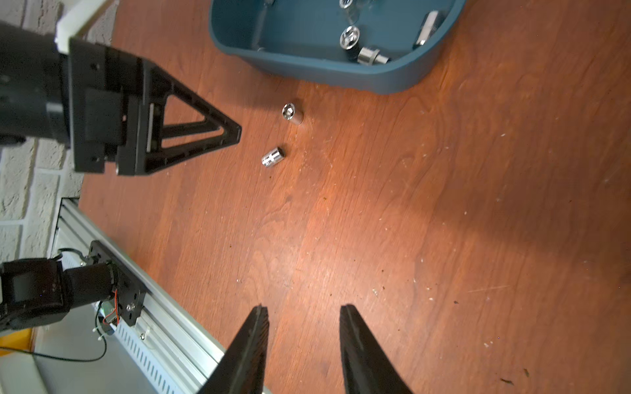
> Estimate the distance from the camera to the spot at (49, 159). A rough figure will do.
About 50 centimeters from the camera.
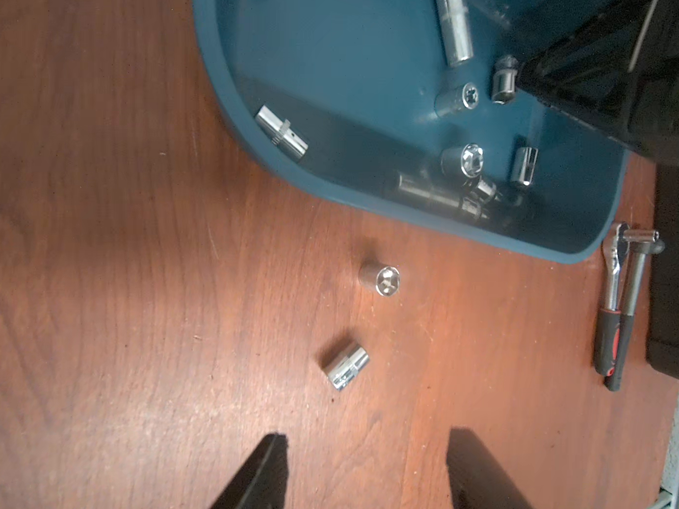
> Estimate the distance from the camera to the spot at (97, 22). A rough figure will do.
About 14 centimeters from the camera.
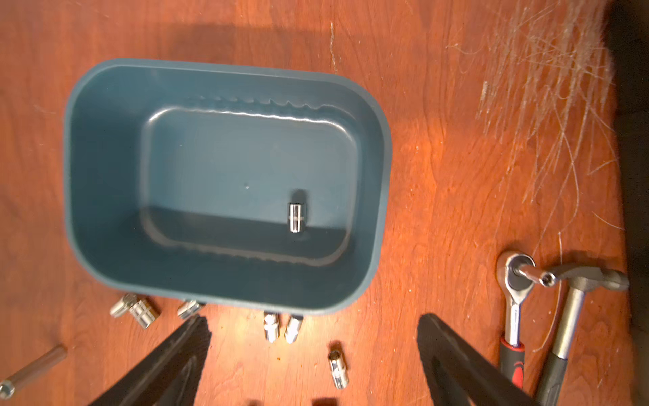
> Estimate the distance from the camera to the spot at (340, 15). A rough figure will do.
About 21 centimeters from the camera.
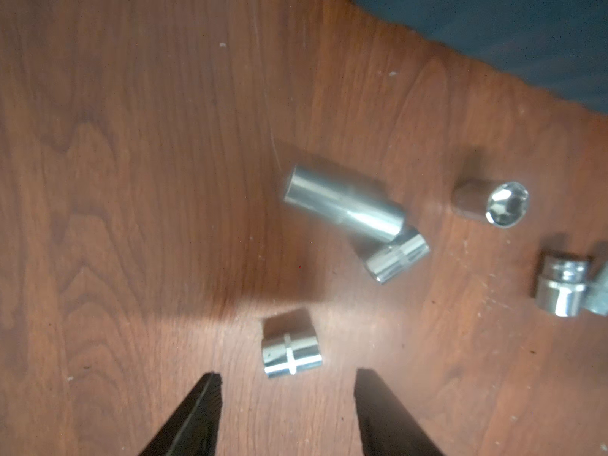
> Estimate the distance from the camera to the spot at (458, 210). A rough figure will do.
About 12 centimeters from the camera.
